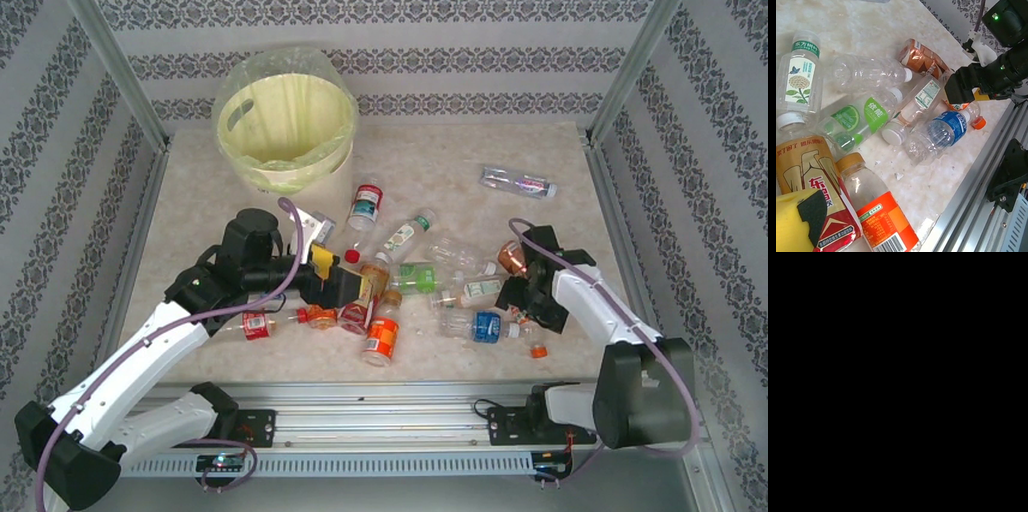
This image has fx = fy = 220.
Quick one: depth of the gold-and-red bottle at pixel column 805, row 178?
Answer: 23.8 cm.
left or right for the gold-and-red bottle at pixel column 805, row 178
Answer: Left.
